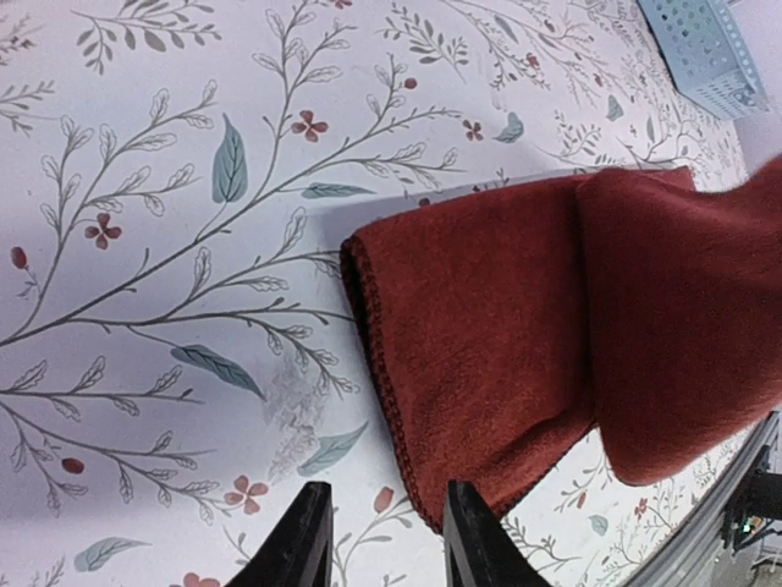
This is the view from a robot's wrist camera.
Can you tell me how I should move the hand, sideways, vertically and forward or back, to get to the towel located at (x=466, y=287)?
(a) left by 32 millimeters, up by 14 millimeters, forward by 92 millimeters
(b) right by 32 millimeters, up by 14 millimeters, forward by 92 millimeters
(b) right by 32 millimeters, up by 14 millimeters, forward by 92 millimeters
